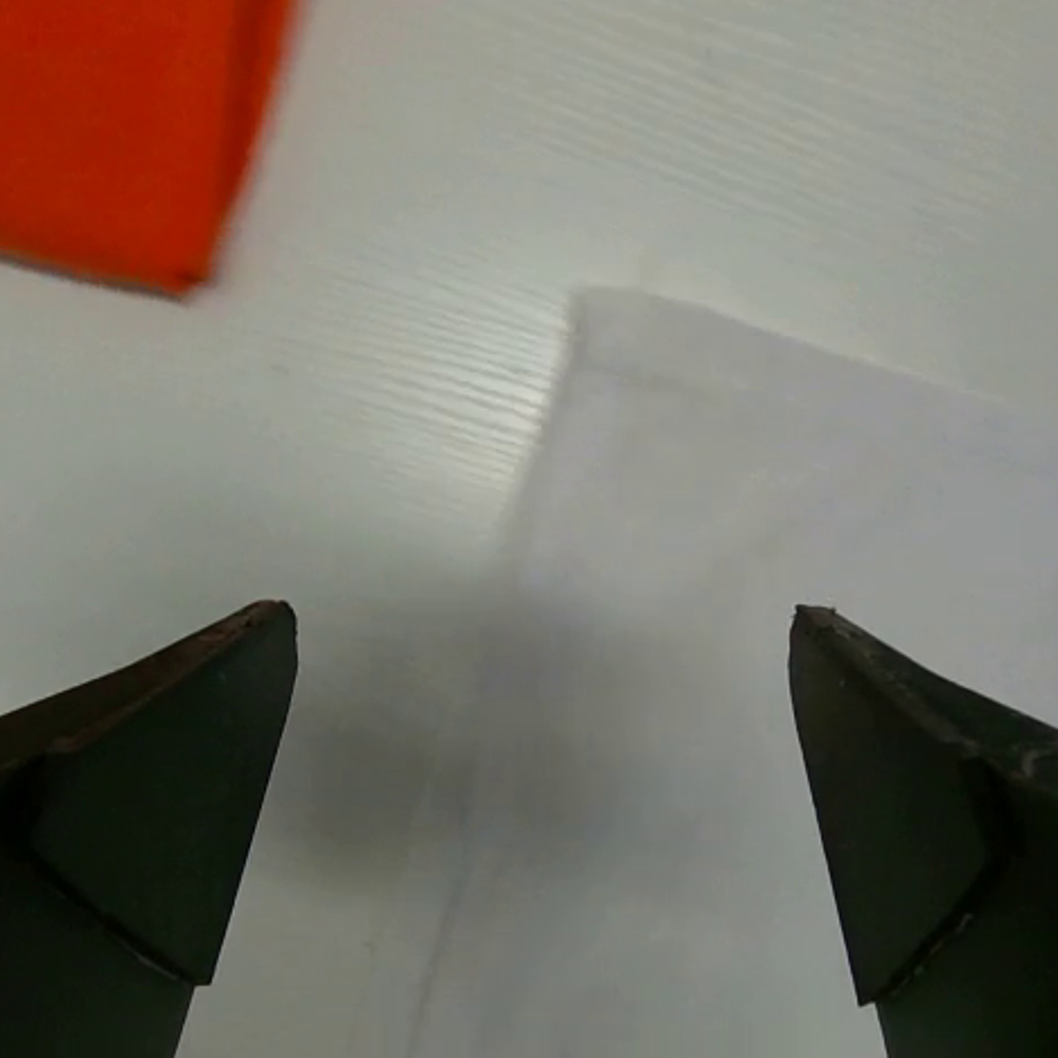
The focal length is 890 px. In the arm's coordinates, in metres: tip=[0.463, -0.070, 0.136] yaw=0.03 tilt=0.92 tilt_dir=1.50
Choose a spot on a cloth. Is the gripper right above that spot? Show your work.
Cloth: at (62, 122)
Going straight down, the gripper lands at: (503, 592)
Error right in the image: about -0.119 m
Error up in the image: about 0.127 m
Image right, in the arm's axes = (cos(yaw), sin(yaw)) = (cos(0.03), sin(0.03)) = (1.000, 0.030)
Image up, in the arm's axes = (-sin(yaw), cos(yaw)) = (-0.030, 1.000)
Move = error right * image right + error up * image up = -0.119 * (1.000, 0.030) + 0.127 * (-0.030, 1.000) = (-0.123, 0.123) m
New position = tip + move = (0.463, -0.070) + (-0.123, 0.123) = (0.340, 0.053) m
Length of the move = sqrt((-0.123)^2 + 0.123^2) = 0.174 m
Lined up (within 0.02 m)? 0.174 >= 0.02, so no
